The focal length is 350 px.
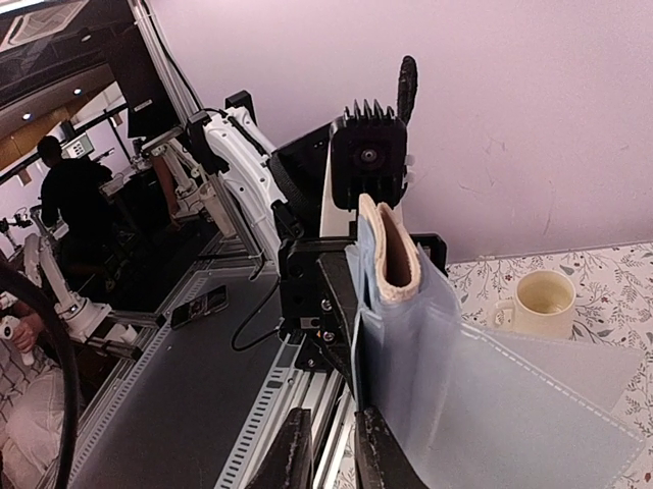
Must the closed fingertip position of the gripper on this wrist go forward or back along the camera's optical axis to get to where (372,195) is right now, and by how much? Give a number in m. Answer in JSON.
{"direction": "forward", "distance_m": 0.076}

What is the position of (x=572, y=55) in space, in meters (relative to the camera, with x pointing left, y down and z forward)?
(-0.393, -0.301, 0.406)

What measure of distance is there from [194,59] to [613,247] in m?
0.907

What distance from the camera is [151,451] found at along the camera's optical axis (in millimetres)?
488

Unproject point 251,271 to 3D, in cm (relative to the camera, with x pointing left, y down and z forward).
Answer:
(19.4, 7.3, 86.8)

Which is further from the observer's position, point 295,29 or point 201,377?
point 201,377

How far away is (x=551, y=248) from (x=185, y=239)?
10.445 ft

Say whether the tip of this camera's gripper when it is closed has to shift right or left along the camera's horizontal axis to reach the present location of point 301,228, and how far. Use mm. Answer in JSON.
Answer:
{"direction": "left", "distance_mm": 25}

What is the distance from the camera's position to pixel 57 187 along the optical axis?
2.333 metres

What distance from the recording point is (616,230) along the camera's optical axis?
547 millimetres

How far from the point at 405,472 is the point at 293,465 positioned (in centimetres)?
2.4

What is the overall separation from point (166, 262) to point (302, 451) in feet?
10.469

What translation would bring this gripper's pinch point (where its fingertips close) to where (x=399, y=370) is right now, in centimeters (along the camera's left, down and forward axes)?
(-1.9, -1.5, 0.2)

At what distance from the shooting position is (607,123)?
44.6 cm

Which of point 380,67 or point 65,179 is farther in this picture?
point 65,179

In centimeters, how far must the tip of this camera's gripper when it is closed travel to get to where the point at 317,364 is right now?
47.9

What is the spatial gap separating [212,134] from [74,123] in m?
3.840

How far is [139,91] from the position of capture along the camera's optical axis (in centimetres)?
74.0

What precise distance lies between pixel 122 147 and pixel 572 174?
13.308ft

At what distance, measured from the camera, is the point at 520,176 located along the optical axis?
0.565 meters

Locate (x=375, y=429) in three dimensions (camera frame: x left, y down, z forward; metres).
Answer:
(-0.012, 0.047, 0.078)

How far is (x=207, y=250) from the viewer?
1.059 meters

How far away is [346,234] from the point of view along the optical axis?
211 mm

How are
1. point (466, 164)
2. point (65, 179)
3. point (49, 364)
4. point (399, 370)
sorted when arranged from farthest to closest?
1. point (65, 179)
2. point (49, 364)
3. point (466, 164)
4. point (399, 370)

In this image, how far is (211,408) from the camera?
1.775 ft

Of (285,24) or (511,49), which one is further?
(285,24)

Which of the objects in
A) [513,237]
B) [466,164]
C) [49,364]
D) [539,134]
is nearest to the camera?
[539,134]
